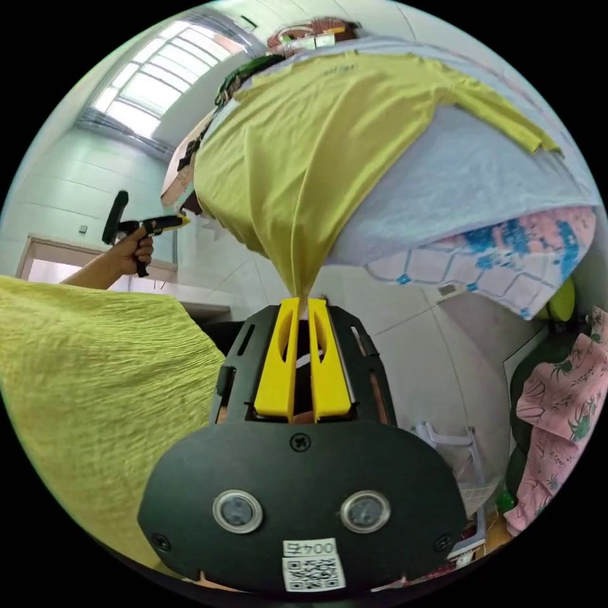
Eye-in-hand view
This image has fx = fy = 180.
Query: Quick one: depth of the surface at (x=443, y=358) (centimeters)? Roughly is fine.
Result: 80cm.
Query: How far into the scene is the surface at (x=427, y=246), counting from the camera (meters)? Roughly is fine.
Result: 0.15m.
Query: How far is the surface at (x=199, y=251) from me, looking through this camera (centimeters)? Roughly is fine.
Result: 186cm.
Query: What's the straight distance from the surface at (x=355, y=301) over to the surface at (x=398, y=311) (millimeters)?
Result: 268mm.
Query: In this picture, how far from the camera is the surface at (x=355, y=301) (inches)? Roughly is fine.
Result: 42in.
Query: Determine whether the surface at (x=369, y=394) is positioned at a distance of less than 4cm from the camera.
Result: No.
